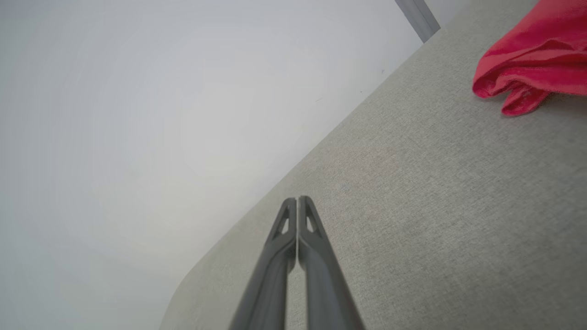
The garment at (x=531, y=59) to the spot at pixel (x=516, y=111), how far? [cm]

4.1 cm

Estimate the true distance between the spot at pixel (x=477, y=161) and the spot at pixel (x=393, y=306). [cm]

13.1 cm

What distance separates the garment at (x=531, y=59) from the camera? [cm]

14.2 cm

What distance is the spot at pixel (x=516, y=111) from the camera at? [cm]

16.8 cm

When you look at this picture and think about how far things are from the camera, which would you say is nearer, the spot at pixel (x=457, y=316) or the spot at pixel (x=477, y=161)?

The spot at pixel (x=457, y=316)

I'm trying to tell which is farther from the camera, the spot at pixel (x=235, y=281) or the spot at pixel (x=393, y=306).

The spot at pixel (x=235, y=281)

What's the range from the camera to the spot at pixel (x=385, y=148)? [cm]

27.0 cm

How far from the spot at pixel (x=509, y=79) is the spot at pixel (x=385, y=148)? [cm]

12.8 cm

